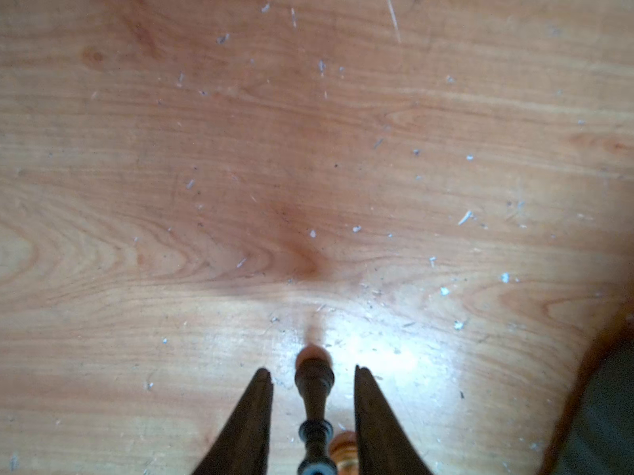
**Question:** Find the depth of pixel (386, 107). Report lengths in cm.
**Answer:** 10.4

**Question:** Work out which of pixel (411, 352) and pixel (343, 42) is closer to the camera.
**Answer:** pixel (343, 42)

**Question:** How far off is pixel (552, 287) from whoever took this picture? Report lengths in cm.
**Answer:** 12.4

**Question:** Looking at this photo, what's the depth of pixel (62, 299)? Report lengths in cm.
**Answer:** 11.6

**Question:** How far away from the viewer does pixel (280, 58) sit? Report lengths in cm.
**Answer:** 9.8

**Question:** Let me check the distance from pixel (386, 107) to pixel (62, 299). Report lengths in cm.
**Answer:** 16.0

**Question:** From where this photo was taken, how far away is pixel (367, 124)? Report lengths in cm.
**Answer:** 10.5

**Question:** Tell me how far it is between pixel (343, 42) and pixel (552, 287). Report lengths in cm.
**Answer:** 13.4

